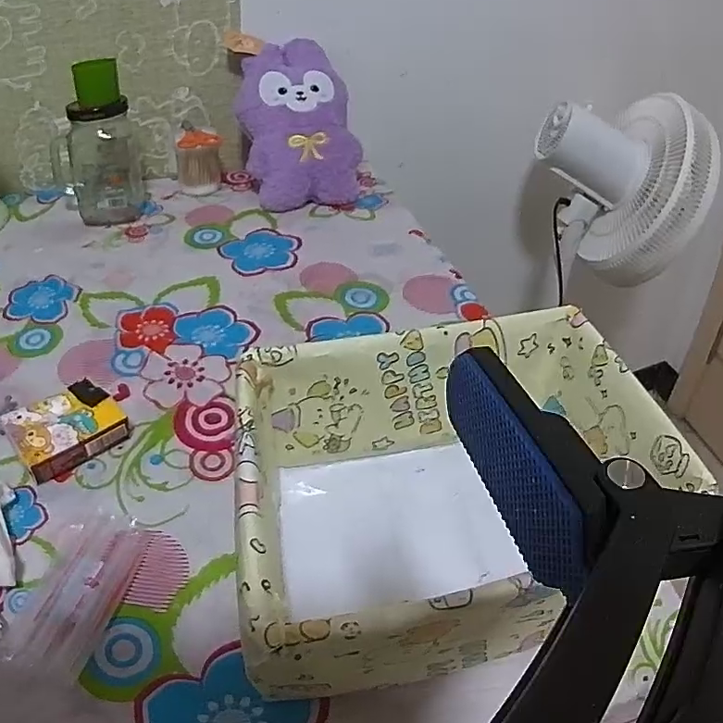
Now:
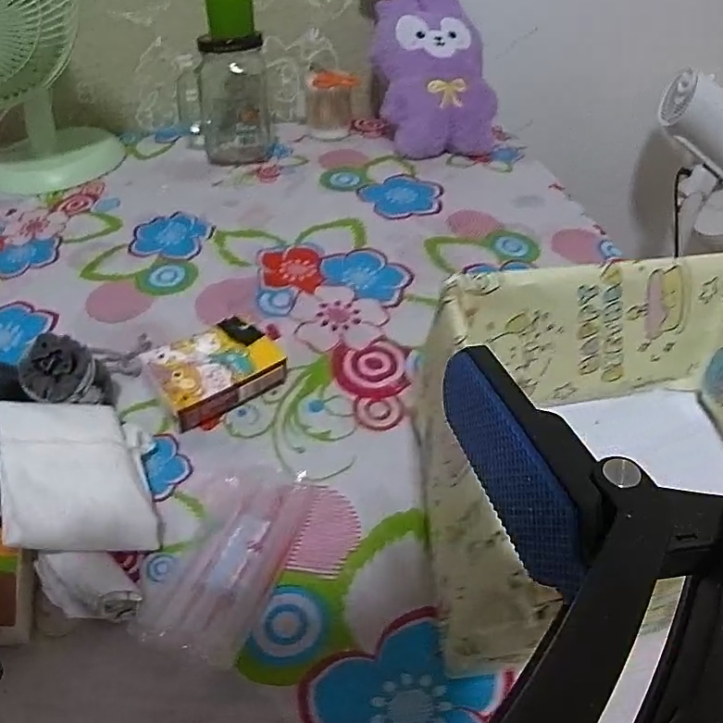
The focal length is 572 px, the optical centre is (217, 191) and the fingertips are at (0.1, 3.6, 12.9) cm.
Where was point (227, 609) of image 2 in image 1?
[67, 636]
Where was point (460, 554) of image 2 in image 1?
[262, 595]
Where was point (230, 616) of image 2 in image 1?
[70, 642]
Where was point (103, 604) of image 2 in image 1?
out of view
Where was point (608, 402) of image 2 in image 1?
[430, 451]
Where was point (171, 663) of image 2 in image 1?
[27, 680]
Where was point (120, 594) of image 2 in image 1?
out of view
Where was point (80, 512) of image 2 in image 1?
out of view
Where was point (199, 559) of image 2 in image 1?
[44, 594]
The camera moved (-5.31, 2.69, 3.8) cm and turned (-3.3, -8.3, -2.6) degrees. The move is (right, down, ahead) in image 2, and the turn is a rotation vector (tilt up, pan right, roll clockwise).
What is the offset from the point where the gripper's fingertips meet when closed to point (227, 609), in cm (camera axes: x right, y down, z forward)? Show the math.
Match in image 1: (67, 636)
Lens distortion: too large to triangulate
Estimated depth ~ 19.2 cm
Right of the camera ~ 0.4 cm
Down from the camera ~ 17.5 cm
Offset = (right, down, depth) - fingertips = (0.4, 17.5, 19.2) - (0.1, 3.6, 12.9) = (0.3, 13.9, 6.3) cm
Would closing now pinch that exact spot? no
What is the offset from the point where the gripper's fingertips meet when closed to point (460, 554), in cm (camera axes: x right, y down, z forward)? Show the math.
Match in image 1: (262, 595)
Lens distortion: too large to triangulate
Estimated depth ~ 16.0 cm
Right of the camera ~ 8.7 cm
Down from the camera ~ 13.0 cm
Offset = (right, down, depth) - fingertips = (8.7, 13.0, 16.0) - (0.1, 3.6, 12.9) = (8.6, 9.4, 3.1) cm
Would closing now pinch that exact spot? no
